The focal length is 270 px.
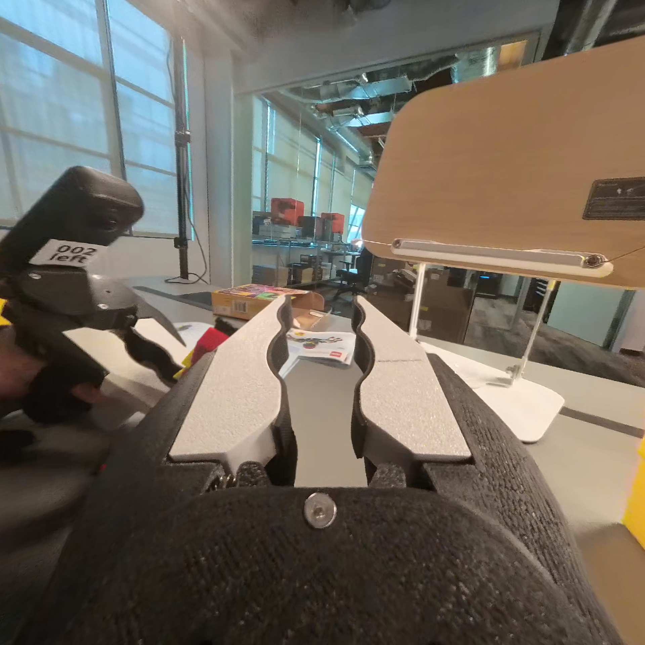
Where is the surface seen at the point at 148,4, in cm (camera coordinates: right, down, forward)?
(-161.5, -294.5, 250.9)

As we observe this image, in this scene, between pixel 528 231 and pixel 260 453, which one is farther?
pixel 528 231

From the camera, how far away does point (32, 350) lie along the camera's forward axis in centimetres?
15.8

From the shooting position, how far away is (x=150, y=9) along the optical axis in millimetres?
2541

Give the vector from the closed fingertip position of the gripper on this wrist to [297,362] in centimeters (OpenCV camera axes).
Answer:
(-3.4, 6.8, 21.5)

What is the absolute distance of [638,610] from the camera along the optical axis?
136 millimetres

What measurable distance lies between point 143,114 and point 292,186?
261.6cm

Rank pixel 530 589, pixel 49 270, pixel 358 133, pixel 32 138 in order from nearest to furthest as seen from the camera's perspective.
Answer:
1. pixel 530 589
2. pixel 49 270
3. pixel 32 138
4. pixel 358 133

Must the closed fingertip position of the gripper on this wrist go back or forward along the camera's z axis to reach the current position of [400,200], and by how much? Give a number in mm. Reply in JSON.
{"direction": "forward", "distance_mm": 227}

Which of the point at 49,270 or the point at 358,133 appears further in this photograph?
the point at 358,133

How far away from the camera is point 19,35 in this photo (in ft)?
6.380

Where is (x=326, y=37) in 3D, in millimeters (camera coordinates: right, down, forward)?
(33, -2642, 2508)

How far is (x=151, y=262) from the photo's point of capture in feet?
9.847

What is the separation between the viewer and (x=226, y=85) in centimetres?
296.5

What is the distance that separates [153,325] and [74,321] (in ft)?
0.165

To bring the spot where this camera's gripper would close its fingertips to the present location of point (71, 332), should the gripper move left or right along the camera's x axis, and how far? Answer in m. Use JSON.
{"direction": "left", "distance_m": 0.159}

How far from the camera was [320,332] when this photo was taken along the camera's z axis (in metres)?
0.471

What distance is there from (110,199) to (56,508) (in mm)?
189

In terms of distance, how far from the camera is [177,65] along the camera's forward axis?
749mm

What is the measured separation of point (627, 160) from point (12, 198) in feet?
10.894

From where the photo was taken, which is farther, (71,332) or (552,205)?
(552,205)

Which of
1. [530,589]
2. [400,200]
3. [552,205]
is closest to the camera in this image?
[530,589]

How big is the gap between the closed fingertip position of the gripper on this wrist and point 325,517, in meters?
0.113

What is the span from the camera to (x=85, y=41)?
2251 mm

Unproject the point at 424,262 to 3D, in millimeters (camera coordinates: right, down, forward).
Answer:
(132, -78, 350)

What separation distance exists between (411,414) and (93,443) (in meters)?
0.244

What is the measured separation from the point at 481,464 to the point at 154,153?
150.84 inches
